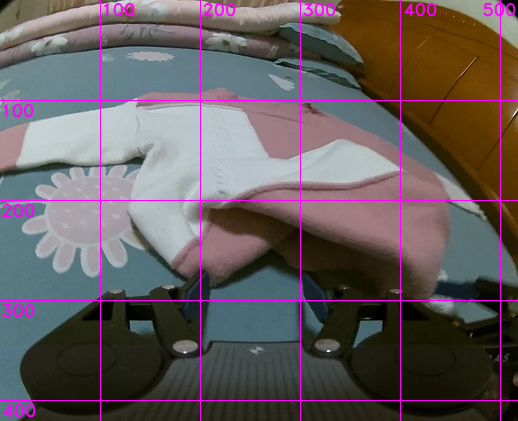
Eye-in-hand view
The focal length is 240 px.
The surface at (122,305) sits eight centimetres from the camera.
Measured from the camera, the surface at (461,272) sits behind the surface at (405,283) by twelve centimetres.
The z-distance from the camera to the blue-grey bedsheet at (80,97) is thirty centimetres.
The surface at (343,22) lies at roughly one hundred two centimetres from the camera.
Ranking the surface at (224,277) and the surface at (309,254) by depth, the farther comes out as the surface at (309,254).
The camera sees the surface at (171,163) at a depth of twenty-three centimetres.
